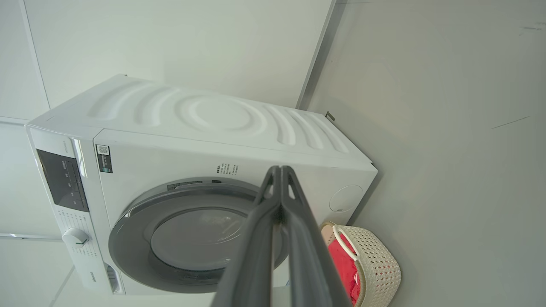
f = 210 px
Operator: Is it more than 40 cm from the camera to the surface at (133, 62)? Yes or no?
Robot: yes
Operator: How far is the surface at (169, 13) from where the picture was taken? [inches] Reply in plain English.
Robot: The distance from the camera to the surface at (169, 13) is 28.5 in.
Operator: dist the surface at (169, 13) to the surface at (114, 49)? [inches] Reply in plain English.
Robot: The actual distance between the surface at (169, 13) and the surface at (114, 49) is close to 9.5 in.
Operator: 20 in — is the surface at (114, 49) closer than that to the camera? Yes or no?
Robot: no
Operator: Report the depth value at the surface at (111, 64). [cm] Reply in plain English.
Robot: The depth of the surface at (111, 64) is 76.6 cm.
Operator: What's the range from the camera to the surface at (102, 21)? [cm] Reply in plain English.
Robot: In camera coordinates, the surface at (102, 21) has a depth of 69.0 cm.
